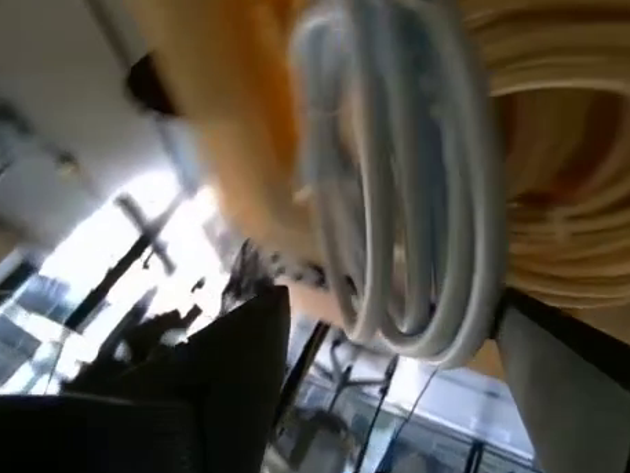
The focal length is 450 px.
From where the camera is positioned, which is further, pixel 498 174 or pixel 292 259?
pixel 292 259

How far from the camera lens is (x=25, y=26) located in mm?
1926

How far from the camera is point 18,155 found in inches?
116.17

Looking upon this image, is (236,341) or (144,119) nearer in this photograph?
(236,341)

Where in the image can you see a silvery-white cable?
(392, 193)

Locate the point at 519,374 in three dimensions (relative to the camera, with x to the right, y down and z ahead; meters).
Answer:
(0.043, 0.029, 0.090)

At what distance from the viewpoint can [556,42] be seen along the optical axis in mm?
113

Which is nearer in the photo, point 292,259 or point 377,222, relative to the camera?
point 377,222

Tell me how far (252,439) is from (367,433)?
2.930 metres

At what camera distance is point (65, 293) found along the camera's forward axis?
4.312m

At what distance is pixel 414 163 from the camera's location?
0.111m

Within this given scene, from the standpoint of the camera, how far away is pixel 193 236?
2.701 m

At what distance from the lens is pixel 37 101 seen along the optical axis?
2.338 metres

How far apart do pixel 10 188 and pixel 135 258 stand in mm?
1269

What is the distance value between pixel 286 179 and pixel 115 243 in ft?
11.213

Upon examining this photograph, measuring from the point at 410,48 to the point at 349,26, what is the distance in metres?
0.017

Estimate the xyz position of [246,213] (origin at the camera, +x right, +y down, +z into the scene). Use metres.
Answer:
(-0.042, -0.014, 0.279)

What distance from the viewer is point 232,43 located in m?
0.187
